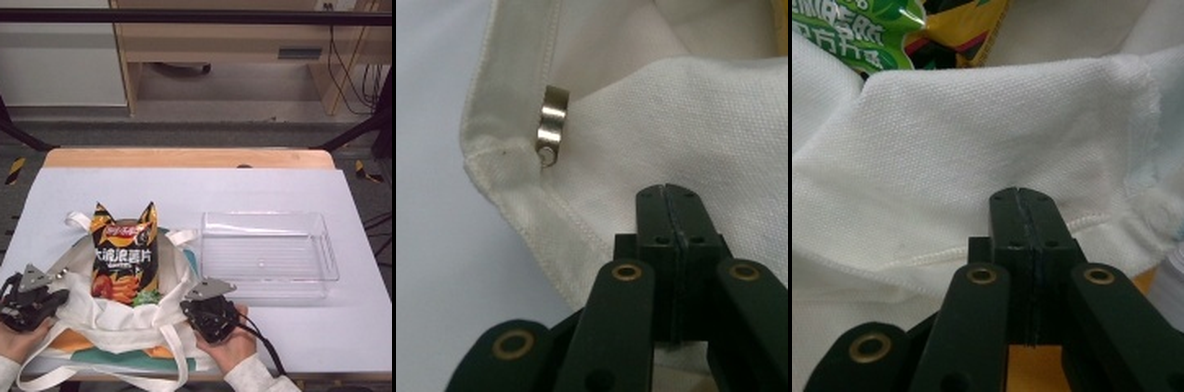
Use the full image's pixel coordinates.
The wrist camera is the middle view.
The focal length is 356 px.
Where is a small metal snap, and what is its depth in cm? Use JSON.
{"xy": [551, 124], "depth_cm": 11.1}
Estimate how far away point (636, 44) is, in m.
0.128
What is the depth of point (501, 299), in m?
0.114
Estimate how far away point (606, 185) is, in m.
0.117
